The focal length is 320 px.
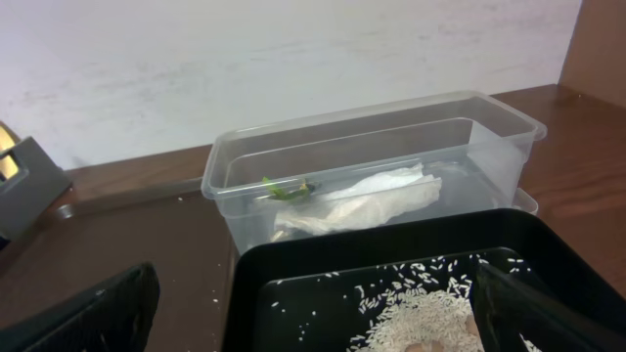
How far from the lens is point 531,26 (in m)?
0.573

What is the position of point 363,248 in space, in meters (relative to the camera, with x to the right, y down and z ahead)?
(0.050, 0.070, 0.298)

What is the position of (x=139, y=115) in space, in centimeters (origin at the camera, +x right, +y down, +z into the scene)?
(-31.0, -10.6, 57.4)

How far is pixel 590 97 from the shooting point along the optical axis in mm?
561

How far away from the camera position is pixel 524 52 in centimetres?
59.7

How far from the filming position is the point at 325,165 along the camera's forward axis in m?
0.408

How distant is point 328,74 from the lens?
57.7cm

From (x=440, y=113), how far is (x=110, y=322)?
15.81 inches

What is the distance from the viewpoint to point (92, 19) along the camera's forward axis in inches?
19.38

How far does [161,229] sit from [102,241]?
0.076 metres

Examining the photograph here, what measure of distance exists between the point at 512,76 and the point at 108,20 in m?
0.729

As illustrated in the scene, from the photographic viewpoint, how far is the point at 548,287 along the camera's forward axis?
0.260 m

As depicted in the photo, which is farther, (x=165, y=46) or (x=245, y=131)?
(x=165, y=46)

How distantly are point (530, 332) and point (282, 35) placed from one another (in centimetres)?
54.5

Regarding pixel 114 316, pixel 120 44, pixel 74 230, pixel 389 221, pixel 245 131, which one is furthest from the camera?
pixel 120 44

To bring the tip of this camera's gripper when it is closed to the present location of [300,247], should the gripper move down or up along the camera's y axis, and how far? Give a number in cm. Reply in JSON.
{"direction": "down", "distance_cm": 3.3}

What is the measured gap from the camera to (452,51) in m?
0.580

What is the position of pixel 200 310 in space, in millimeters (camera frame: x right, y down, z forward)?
(-101, 125, 291)

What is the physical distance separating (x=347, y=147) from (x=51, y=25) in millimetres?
501

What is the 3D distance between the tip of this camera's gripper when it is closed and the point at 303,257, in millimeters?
209

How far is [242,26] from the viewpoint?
521 millimetres

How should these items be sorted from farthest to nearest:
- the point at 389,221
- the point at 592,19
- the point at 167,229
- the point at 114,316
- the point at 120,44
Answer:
the point at 592,19
the point at 120,44
the point at 167,229
the point at 389,221
the point at 114,316

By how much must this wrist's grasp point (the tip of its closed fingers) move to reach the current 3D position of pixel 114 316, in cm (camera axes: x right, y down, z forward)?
(-4.7, 0.0, -1.9)

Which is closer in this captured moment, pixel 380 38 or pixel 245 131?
pixel 245 131

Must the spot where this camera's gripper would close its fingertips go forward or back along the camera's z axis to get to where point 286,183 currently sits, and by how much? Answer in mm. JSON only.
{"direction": "forward", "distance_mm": 174}

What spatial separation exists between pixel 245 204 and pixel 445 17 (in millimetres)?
497

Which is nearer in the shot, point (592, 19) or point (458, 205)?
point (458, 205)
